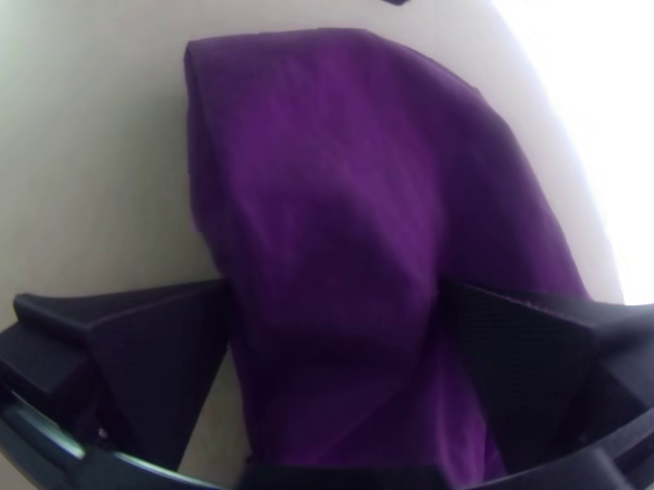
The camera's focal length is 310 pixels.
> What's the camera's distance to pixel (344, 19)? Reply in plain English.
Looks like 0.137m.
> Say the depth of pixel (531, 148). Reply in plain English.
Approximately 0.191m.
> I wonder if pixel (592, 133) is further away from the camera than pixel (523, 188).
Yes
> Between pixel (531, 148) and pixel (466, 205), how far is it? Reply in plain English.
I get 0.153m.
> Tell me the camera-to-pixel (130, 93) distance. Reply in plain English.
It's about 0.093m away.
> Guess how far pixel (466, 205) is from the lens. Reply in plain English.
Estimated at 0.098m.
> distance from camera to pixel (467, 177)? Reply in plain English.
Depth: 0.097m.
